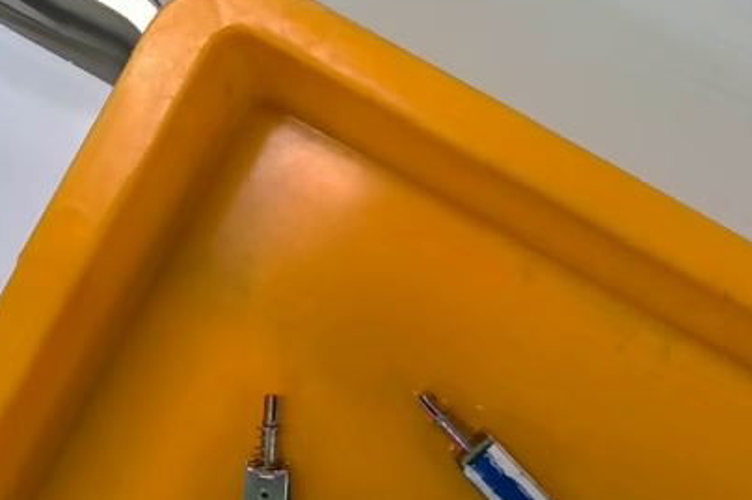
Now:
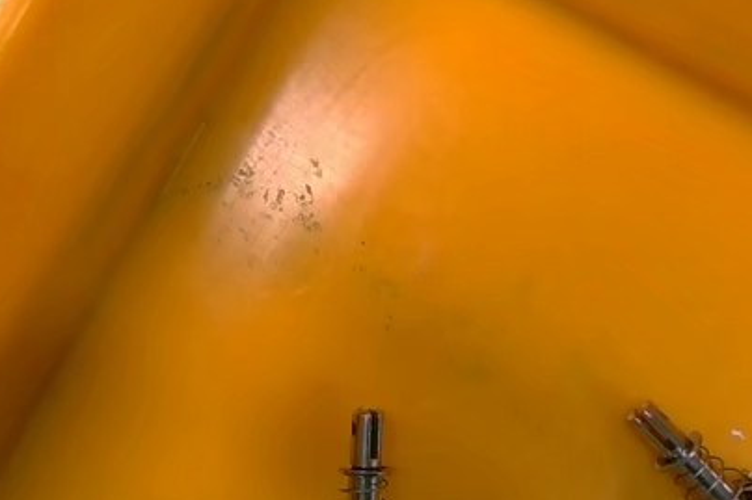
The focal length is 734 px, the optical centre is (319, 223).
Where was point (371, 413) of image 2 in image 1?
[273, 396]
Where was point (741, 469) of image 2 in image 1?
[479, 425]
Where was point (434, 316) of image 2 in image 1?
[310, 342]
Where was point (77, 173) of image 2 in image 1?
[115, 281]
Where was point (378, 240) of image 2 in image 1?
[279, 299]
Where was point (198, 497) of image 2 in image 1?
[181, 440]
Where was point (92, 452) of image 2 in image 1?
[123, 416]
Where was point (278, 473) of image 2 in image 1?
[225, 427]
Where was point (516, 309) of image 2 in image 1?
[356, 337]
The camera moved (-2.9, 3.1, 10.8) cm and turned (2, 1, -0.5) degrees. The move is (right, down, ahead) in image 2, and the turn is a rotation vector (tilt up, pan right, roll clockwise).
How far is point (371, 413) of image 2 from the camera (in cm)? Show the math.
In image 1: (273, 396)
Lens distortion: small
With the camera's turn undone = (273, 396) rotated by (-2, -1, 0.5) degrees = (258, 423)
Shift in x = 258 - 371 = -113 px
Pixels from centre = 258 - 319 = -61 px
Depth = (focal length × move right - pixels from centre × move ahead) / shift = (734 × (-2.9) - (-61) × 10.8) / (-113) = (-2128.6 - (-658.8)) / (-113) = -1469.8 / (-113) = 13.0 cm
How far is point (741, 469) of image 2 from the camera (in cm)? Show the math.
In image 1: (479, 425)
Lens distortion: small
With the camera's turn undone = (479, 425) rotated by (-2, -1, 0.5) degrees = (465, 453)
Shift in x = 465 - 741 = -276 px
Pixels from centre = 465 - 319 = 146 px
Depth = (focal length × move right - pixels from centre × move ahead) / shift = (734 × (-2.9) - 146 × 10.8) / (-276) = (-2128.6 - 1576.8) / (-276) = -3705.4 / (-276) = 13.4 cm
